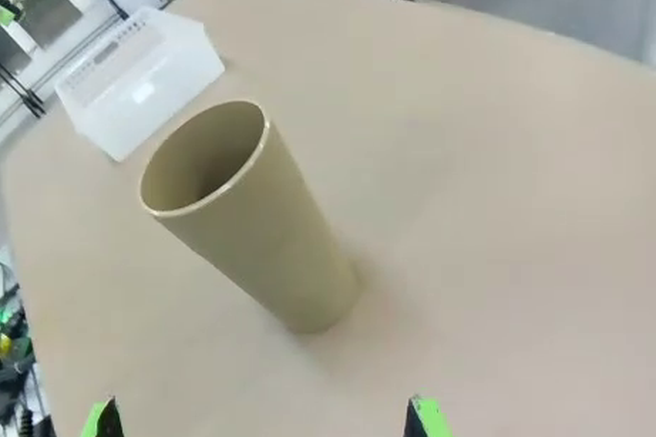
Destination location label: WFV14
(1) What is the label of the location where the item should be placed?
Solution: WFV14
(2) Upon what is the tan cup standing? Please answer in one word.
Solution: Table
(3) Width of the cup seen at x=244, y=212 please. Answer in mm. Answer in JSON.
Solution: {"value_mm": 71}
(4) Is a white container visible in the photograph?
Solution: Yes, one is visible.
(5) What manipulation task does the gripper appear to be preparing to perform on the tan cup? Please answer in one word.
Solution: Grasping
